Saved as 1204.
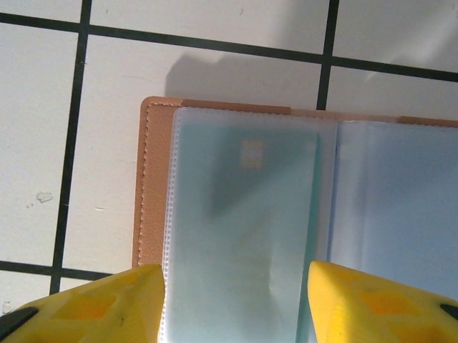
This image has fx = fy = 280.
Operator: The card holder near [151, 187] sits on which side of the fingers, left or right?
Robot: Left for the card holder near [151, 187].
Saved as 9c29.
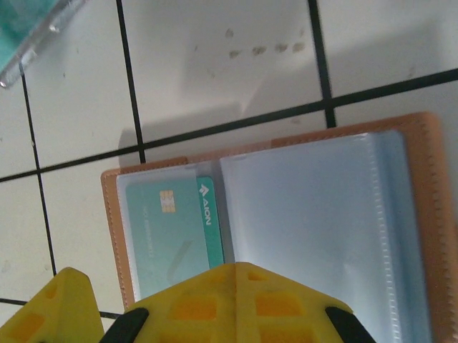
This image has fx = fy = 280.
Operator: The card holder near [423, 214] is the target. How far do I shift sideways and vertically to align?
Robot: That's 3 inches right and 1 inch up.
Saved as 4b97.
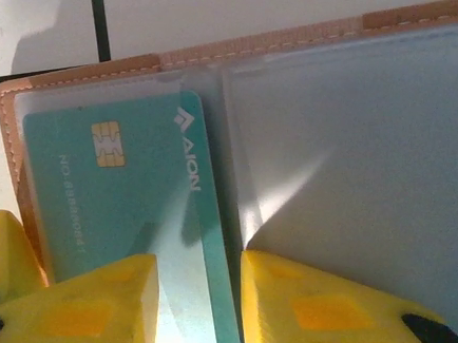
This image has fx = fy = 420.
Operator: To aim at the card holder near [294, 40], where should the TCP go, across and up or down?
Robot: Shift it 1 inch right and 2 inches up.
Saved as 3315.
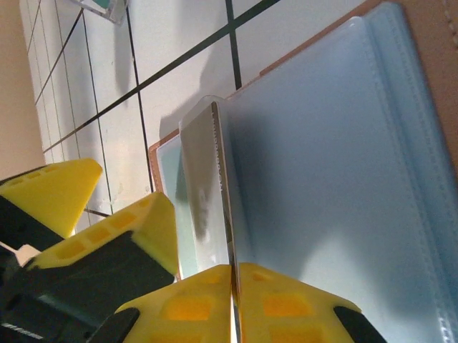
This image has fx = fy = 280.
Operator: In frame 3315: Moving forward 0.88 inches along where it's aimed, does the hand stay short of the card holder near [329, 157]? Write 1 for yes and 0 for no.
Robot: 0
